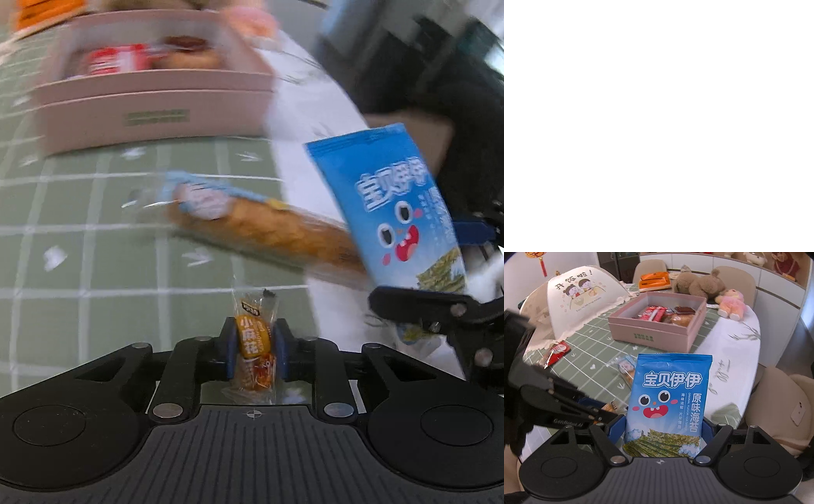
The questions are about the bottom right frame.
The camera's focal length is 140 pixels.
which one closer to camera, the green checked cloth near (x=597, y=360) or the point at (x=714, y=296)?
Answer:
green checked cloth near (x=597, y=360)
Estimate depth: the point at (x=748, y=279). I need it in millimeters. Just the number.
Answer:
683
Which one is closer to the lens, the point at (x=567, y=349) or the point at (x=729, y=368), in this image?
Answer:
point at (x=729, y=368)
